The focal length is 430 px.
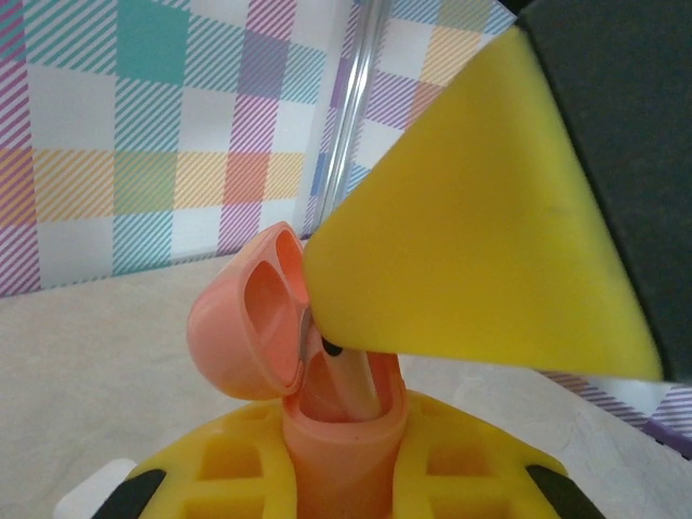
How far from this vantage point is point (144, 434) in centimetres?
36.6

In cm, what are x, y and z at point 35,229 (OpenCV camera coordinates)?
(-36.0, -3.7, 49.7)

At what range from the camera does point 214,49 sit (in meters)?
0.576

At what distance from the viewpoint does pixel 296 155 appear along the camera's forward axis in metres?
0.787

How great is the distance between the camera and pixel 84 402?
38.1cm

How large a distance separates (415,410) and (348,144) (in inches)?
31.37

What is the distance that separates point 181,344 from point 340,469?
46.3 cm

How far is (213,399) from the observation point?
421mm

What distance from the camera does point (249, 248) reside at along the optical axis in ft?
0.272

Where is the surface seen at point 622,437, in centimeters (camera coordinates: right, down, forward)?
(35.2, 22.0, 52.4)

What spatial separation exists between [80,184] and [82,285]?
5.06 inches

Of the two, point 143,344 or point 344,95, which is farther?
point 344,95

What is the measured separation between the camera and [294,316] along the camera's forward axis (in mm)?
83

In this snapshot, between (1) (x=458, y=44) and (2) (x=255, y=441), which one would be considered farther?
(1) (x=458, y=44)

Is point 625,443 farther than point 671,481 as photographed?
Yes

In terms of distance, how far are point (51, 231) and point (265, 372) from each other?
1.860ft

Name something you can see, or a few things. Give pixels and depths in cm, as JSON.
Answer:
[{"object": "pink case", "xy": [341, 442], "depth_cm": 6.1}]

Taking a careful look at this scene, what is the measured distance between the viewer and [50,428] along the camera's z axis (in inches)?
13.74
